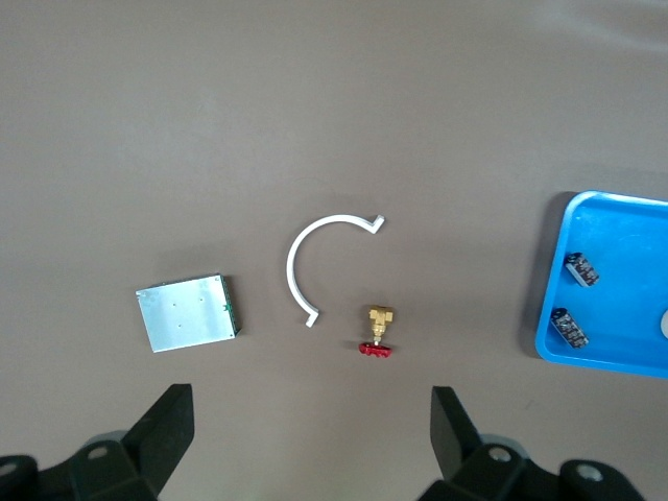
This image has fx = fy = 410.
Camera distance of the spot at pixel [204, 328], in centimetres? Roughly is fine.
60 centimetres

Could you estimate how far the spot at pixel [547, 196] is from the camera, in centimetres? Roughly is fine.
61 centimetres

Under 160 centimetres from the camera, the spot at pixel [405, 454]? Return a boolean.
true

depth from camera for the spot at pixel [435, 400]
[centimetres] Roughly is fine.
14 centimetres

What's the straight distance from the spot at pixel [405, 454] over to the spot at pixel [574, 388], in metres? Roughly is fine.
0.30 metres

